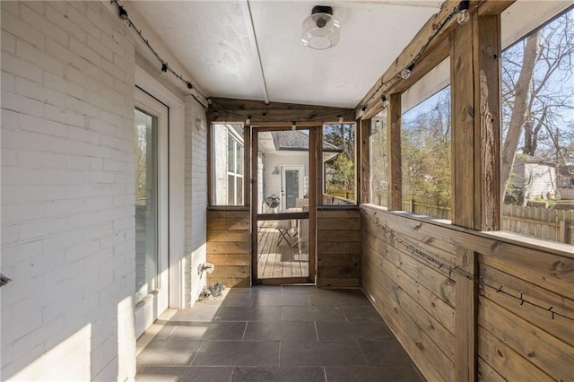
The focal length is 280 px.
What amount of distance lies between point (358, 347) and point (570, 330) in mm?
1620

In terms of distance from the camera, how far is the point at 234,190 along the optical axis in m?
3.87

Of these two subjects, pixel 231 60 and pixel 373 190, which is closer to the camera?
pixel 231 60

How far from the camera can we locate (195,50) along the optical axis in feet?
7.70

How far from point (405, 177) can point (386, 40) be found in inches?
45.7

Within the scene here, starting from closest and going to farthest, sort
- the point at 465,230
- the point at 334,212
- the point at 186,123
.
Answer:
the point at 465,230
the point at 186,123
the point at 334,212

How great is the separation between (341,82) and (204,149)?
182 cm

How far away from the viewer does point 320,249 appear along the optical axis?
12.0 ft

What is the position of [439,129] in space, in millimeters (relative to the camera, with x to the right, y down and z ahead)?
(1139, -460, 2092)

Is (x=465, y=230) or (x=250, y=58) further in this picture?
(x=250, y=58)

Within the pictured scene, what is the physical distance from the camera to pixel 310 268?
3.81 m

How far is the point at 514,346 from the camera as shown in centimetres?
120

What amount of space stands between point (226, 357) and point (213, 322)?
1.97 ft

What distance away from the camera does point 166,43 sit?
223cm

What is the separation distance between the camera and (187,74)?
9.36 ft

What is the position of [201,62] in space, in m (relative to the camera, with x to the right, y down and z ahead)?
(-0.79, -1.18, 2.57)

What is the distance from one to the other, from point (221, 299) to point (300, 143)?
2.22 m

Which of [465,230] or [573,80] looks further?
[465,230]

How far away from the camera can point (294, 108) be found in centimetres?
368

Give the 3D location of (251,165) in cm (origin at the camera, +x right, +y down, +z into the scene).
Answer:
(-47, -34, 371)

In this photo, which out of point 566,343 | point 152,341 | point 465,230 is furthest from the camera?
point 152,341

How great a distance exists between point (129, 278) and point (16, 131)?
109 cm

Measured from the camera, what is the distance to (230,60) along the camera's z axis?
250cm
